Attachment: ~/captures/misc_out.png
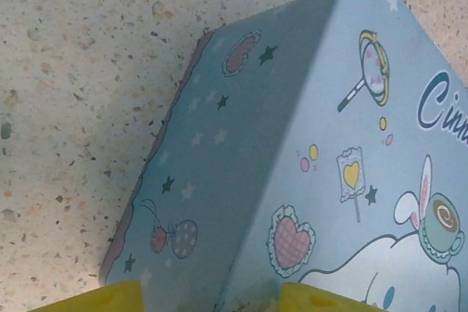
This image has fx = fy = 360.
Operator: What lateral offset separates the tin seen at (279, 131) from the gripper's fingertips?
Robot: 17 mm to the right
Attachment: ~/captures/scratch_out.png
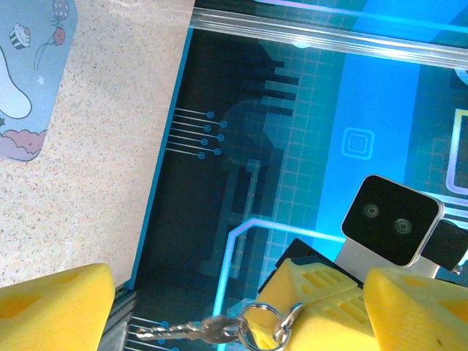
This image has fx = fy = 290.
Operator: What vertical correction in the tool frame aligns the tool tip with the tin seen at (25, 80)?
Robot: 44 mm up
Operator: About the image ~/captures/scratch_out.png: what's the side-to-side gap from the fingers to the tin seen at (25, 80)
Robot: 141 mm to the left
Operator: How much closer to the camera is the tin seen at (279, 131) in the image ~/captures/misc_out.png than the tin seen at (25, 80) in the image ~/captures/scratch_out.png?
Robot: 95 mm
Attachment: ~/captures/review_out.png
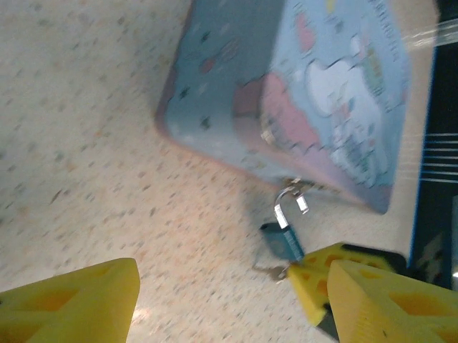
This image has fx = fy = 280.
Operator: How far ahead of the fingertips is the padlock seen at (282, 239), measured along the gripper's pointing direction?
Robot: approximately 71 mm
